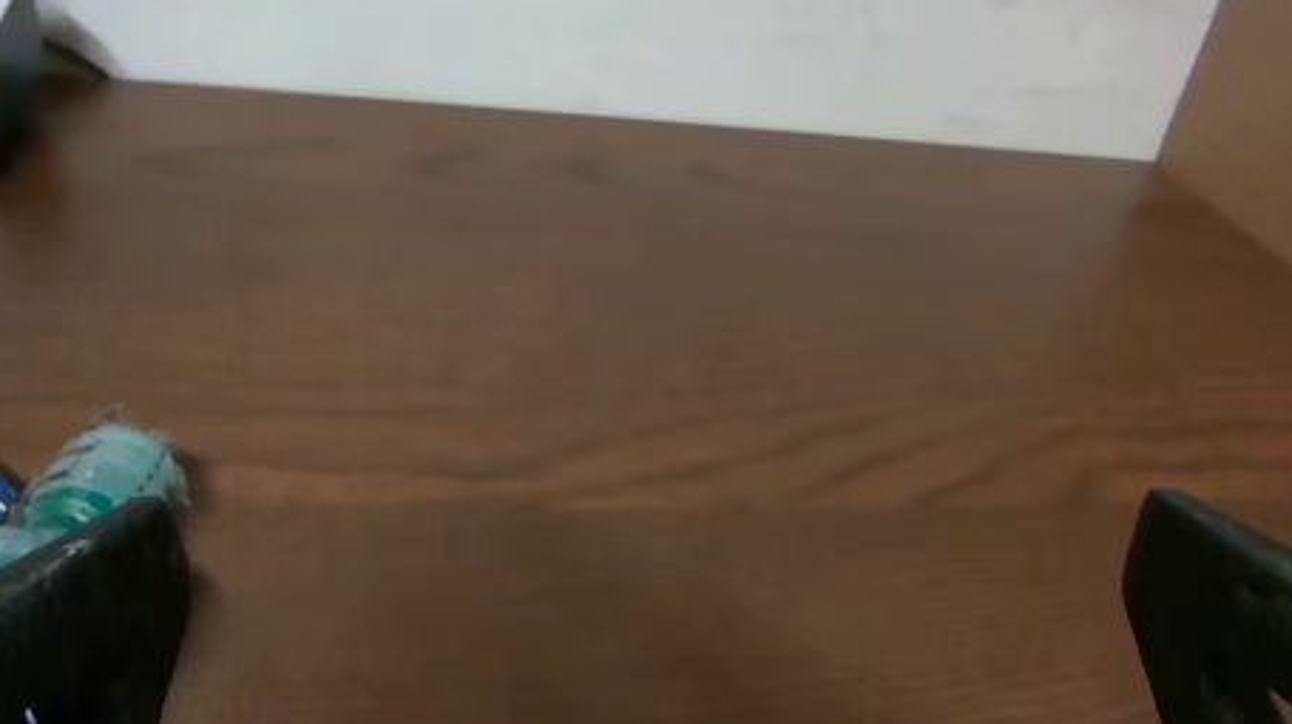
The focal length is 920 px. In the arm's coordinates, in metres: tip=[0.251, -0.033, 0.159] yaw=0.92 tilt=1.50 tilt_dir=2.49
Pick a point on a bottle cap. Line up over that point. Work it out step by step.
Bottle cap: at (95, 472)
Spot straight below the gripper: below the image
Gap right in the image ≈ -0.138 m
Gap up in the image ≈ 0.122 m
Image right, in the arm's axes = (cos(yaw), sin(yaw)) = (cos(0.92), sin(0.92)) = (0.606, 0.796)
Image up, in the arm's axes = (-sin(yaw), cos(yaw)) = (-0.796, 0.606)
Move = gap right · image right + gap up · image up = -0.138 · (0.606, 0.796) + 0.122 · (-0.796, 0.606) = (-0.181, -0.036) m
Target = tip + move = (0.251, -0.033) + (-0.181, -0.036) = (0.070, -0.069) m
Distance to move = √((-0.181)² + (-0.036)²) = 0.185 m
Lined up already (within 0.02 m)? 0.185 ≥ 0.02, so no
